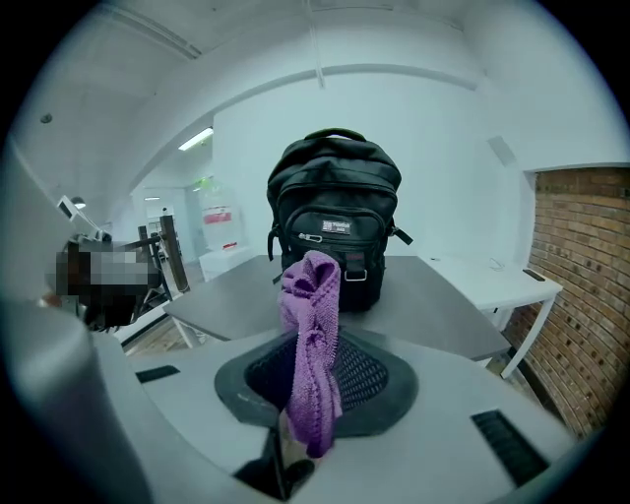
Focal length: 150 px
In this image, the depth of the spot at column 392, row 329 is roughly 351 millimetres.
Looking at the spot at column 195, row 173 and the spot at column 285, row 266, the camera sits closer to the spot at column 285, row 266.
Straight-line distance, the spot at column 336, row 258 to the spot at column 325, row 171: 178 millimetres.
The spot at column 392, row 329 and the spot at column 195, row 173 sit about 4491 millimetres from each other.
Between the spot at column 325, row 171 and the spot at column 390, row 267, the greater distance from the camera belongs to the spot at column 390, row 267.
